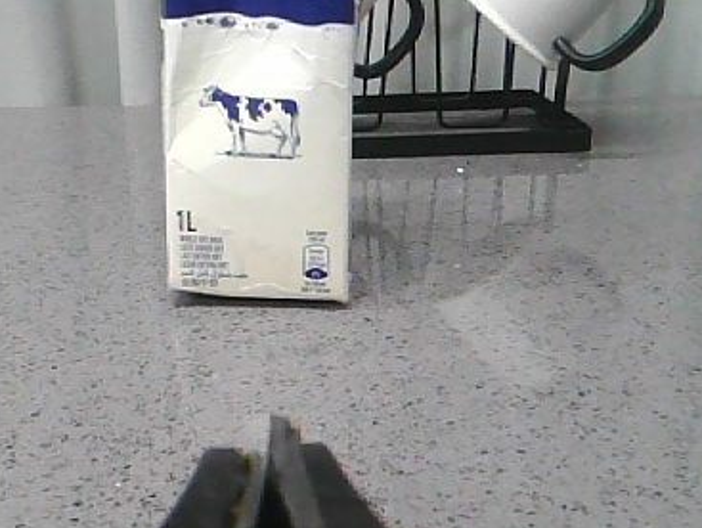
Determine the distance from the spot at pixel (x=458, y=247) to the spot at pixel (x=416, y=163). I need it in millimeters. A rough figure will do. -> 150
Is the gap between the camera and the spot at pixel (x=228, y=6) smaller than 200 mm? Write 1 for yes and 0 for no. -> 0
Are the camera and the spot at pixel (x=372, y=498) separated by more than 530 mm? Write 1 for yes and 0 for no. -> 0
